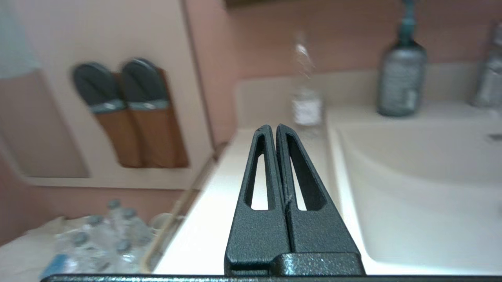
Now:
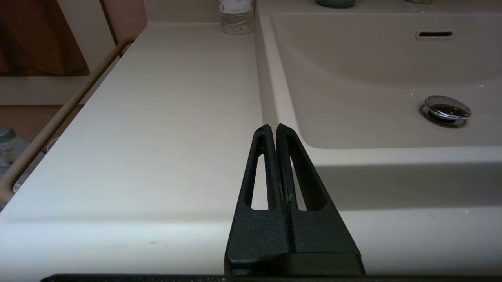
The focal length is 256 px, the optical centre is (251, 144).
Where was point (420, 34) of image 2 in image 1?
[489, 137]
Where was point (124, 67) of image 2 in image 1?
[222, 171]
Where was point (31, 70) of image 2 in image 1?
[152, 164]
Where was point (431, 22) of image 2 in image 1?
[500, 126]
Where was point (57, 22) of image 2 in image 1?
[175, 132]
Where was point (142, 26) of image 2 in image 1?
[232, 132]
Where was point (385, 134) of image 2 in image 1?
[462, 239]
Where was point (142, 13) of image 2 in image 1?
[234, 123]
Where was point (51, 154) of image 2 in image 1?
[174, 243]
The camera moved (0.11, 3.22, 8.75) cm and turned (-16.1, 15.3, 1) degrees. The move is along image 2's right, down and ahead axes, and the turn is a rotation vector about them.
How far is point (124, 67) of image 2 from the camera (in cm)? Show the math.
In image 1: (222, 171)
Lens distortion: small
Corrected for the turn = (222, 171) rotated by (16.1, -15.3, -1) degrees = (148, 99)
Shift in y = 99 - 67 = 32 px
Pixels from centre = 99 - 144 = -45 px
Depth = (focal length * move down - pixels from centre * move ahead) / shift = (256 * 3.22 - (-45) * 8.75) / 32 = (824.32 - (-393.75)) / 32 = 1218.07 / 32 = 38.1 cm
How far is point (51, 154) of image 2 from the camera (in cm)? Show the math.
In image 1: (174, 243)
Lens distortion: small
Corrected for the turn = (174, 243) rotated by (16.1, -15.3, -1) degrees = (101, 175)
Shift in x = 101 - 51 = 50 px
Pixels from centre = 101 - 251 = -150 px
Depth = (focal length * move right - pixels from centre * move ahead) / shift = (256 * 0.11 - (-150) * 8.75) / 50 = (28.16 - (-1312.5)) / 50 = 1340.66 / 50 = 26.8 cm
